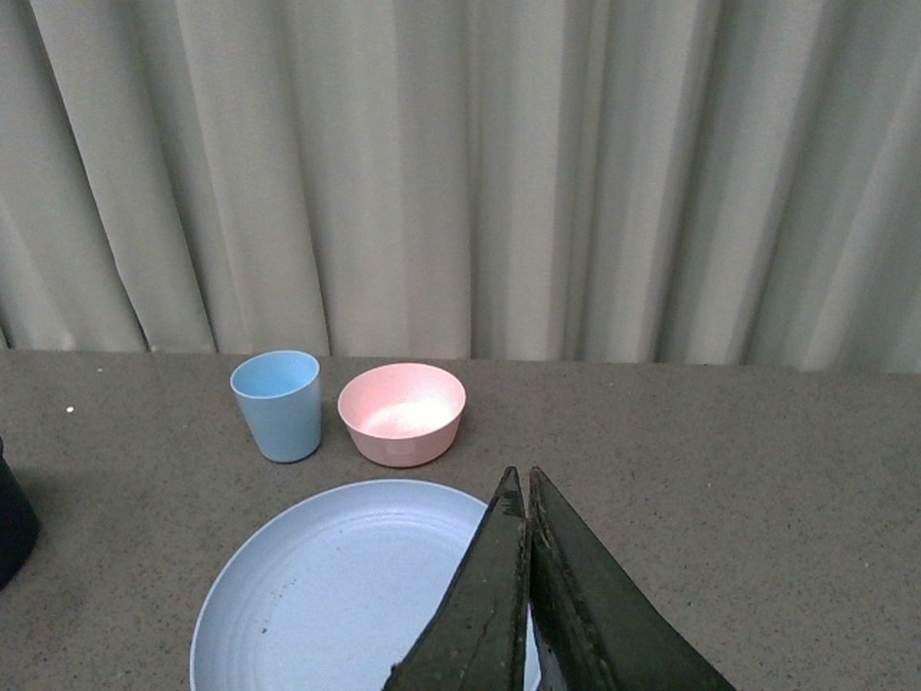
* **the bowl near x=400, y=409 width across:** 112 millimeters.
